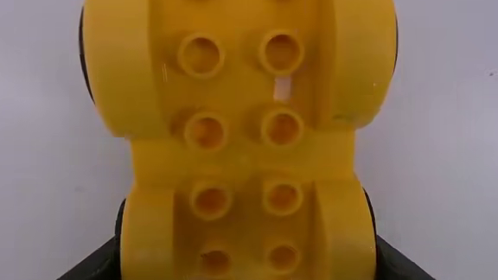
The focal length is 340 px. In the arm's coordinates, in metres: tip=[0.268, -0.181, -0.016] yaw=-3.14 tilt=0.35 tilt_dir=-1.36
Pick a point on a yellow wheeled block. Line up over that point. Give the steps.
Yellow wheeled block: at (241, 45)
Where the gripper would land: (244, 249)
Gap right in the picture ≈ 0.001 m
Gap up in the picture ≈ 0.054 m
Picture right, in the arm's axes = (cos(yaw), sin(yaw)) = (cos(-3.14), sin(-3.14)) = (-1.000, -0.002)
Picture up, in the arm's axes = (-sin(yaw), cos(yaw)) = (0.002, -1.000)
Move = gap right × picture right + gap up × picture up = 0.001 × (-1.000, -0.002) + 0.054 × (0.002, -1.000) = (-0.001, -0.054) m
New position = tip + move = (0.268, -0.181) + (-0.001, -0.054) = (0.267, -0.235) m
Length of the move = √((-0.001)² + (-0.054)²) = 0.054 m
Lined up to begin with (within 0.02 m)? 0.054 ≥ 0.02, so no
